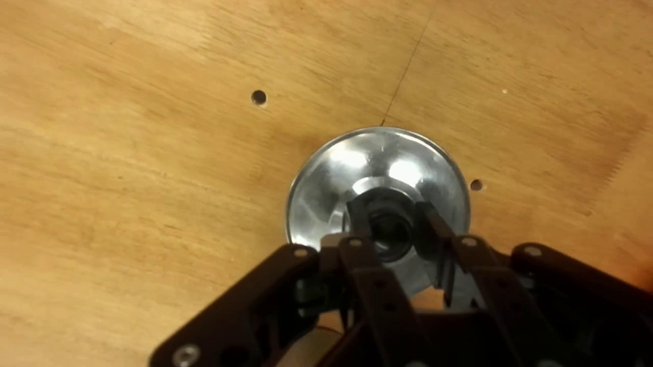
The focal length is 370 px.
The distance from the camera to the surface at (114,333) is 29.4 cm.
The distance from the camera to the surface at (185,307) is 28.7 cm.
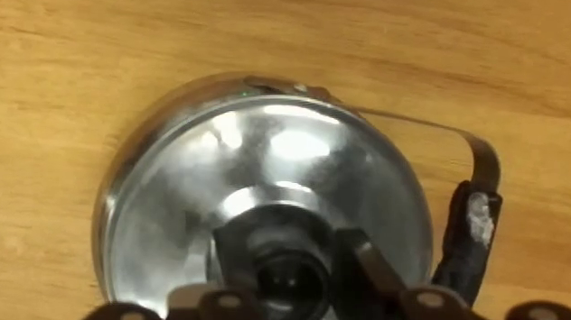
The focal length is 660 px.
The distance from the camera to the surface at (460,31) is 28.5 cm.
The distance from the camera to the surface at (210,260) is 16.4 cm.
